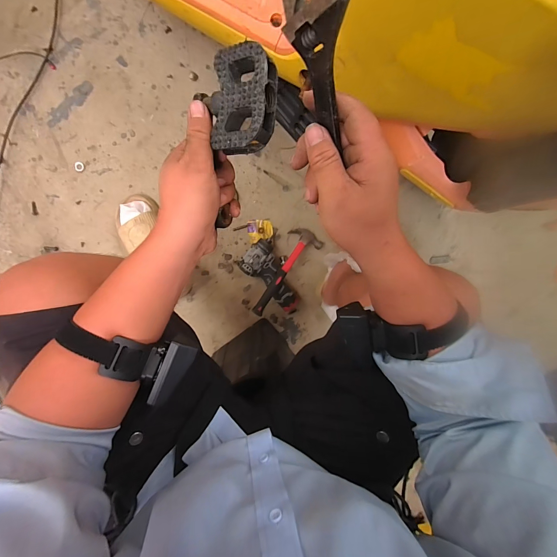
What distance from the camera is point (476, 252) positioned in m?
1.06

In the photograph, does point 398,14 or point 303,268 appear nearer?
point 398,14

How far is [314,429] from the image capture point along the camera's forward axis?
0.41 metres

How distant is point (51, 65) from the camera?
739 mm

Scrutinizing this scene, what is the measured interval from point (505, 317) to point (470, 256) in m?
0.36

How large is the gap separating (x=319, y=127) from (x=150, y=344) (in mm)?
252

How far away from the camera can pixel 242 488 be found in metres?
0.27

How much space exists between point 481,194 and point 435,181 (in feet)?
0.32

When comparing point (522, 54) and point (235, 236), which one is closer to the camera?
point (522, 54)

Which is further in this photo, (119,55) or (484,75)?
(119,55)

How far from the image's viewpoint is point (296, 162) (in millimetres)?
266

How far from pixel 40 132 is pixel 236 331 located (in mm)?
754

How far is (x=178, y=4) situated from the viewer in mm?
533

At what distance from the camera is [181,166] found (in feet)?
0.85

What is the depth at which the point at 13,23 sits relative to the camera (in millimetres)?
723

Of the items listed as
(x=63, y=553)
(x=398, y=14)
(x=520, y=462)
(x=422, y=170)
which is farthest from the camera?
(x=422, y=170)

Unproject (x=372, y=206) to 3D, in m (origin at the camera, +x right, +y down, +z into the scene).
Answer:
(0.072, -0.056, 0.232)

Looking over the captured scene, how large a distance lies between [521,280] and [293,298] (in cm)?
92.2

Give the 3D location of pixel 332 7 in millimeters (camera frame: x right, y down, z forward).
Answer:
(31, -158, 172)

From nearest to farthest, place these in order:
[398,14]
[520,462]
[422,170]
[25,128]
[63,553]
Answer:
[63,553], [520,462], [398,14], [422,170], [25,128]

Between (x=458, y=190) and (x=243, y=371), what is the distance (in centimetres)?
60.1

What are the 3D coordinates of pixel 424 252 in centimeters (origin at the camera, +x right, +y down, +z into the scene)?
(49.5, -8.8, 101.6)

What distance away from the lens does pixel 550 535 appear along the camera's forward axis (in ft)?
0.68
